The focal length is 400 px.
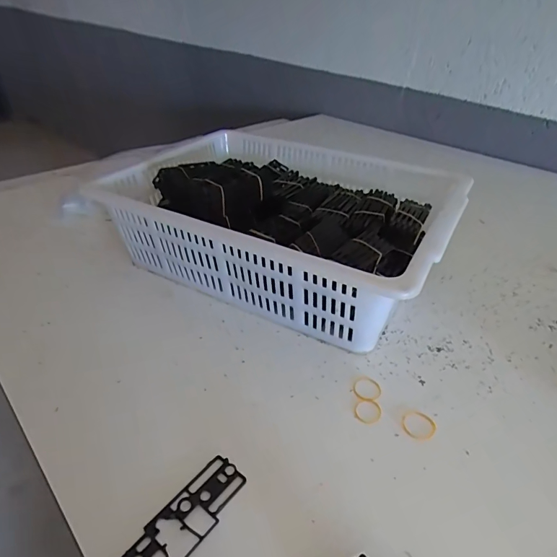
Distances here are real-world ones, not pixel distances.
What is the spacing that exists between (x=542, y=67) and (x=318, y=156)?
0.71 meters

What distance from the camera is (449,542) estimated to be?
33.0 centimetres

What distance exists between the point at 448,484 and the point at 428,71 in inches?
48.29

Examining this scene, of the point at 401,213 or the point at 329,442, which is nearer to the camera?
the point at 329,442

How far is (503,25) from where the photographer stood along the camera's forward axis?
1.06 metres

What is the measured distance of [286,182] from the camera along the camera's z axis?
712 mm

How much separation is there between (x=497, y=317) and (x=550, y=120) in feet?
2.52

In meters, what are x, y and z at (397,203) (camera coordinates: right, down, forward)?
(0.191, -0.120, 0.649)

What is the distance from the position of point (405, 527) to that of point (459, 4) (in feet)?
4.33

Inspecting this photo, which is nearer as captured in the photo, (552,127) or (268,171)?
(268,171)

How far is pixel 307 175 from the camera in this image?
0.76 m

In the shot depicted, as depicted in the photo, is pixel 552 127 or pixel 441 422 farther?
pixel 552 127

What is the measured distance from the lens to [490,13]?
1070 millimetres

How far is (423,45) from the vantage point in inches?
48.55

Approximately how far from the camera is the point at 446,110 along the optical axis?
1.24 meters

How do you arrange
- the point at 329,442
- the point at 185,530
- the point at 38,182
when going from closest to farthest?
1. the point at 185,530
2. the point at 329,442
3. the point at 38,182

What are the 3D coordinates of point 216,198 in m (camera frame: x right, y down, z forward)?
(-0.093, -0.118, 0.598)

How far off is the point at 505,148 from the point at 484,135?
7.1 centimetres

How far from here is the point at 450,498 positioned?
35.8 cm

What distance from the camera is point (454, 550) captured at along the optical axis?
32.6cm

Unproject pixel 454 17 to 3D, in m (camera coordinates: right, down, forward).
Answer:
(0.496, -0.737, 1.140)

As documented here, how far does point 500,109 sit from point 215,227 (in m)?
1.04

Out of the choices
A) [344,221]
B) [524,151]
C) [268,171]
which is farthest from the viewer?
[524,151]
